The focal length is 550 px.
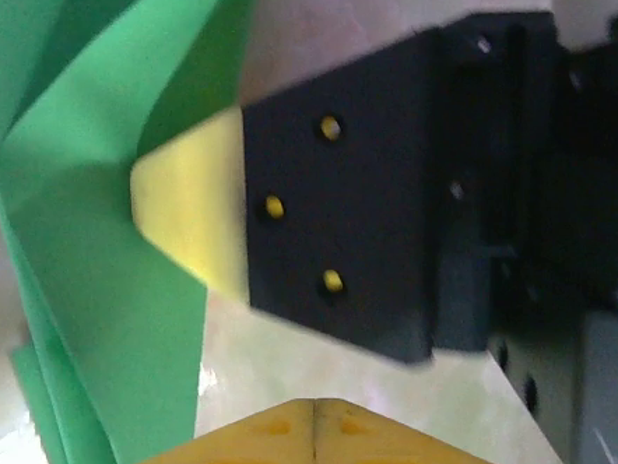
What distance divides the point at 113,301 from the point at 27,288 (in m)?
0.019

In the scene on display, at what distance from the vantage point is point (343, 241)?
3.73 inches

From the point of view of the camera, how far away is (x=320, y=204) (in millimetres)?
94

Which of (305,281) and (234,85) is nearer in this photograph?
(305,281)

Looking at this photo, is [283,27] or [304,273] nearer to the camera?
[304,273]

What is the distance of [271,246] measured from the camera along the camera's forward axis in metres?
0.098

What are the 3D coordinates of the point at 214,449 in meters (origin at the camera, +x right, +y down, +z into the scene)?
(-0.013, 0.029, 0.073)

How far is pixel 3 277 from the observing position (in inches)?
4.27

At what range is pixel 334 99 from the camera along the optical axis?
0.090 metres

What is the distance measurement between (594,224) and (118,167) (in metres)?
0.096

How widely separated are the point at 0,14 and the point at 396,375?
15.7 cm

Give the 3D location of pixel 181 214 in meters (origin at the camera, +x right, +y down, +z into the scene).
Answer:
(-0.025, -0.003, 0.107)

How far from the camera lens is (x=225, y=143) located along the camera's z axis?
9.6 centimetres

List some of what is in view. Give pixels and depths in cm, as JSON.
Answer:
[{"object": "paper", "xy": [113, 97], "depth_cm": 12.0}]

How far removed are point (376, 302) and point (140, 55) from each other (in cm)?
7.8

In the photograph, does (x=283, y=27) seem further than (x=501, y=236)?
Yes

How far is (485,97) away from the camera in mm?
94

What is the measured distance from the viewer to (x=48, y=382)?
4.56 inches
